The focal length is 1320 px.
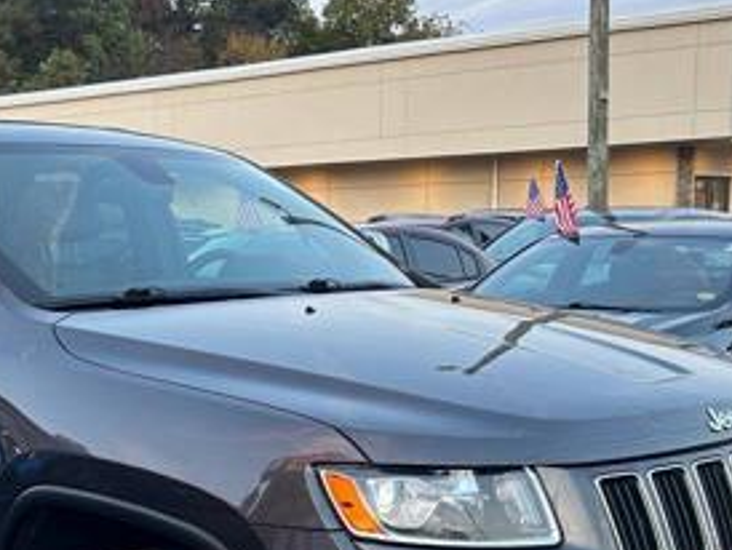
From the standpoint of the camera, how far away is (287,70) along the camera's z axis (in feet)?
105

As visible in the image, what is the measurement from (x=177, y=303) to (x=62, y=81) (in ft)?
147

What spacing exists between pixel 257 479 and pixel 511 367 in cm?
69

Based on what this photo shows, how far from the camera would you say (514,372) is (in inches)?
115

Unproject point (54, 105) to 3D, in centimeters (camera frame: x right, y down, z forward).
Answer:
(-868, -476, 3666)

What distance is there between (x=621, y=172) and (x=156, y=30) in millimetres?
47947

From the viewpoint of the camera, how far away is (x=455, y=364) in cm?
292

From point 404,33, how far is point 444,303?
53.8 meters

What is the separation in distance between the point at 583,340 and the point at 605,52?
14712 mm

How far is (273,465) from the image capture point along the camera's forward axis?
2.53 metres

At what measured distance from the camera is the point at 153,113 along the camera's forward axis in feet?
113

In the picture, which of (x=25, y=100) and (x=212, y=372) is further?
(x=25, y=100)

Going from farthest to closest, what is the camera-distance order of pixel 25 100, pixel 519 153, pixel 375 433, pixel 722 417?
pixel 25 100, pixel 519 153, pixel 722 417, pixel 375 433

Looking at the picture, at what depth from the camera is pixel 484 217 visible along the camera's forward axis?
61.1 feet

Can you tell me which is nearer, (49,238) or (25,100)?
(49,238)

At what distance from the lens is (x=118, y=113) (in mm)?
35028

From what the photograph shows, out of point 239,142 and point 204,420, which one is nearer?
point 204,420

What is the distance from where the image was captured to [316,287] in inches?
151

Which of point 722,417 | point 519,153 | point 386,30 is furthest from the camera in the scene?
point 386,30

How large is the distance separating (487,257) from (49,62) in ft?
123

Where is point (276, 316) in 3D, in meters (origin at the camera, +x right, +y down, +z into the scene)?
(-0.22, 0.10, 3.30)

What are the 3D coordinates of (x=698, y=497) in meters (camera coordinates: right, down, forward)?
(0.69, 0.47, 2.82)

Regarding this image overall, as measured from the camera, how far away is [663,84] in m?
26.5
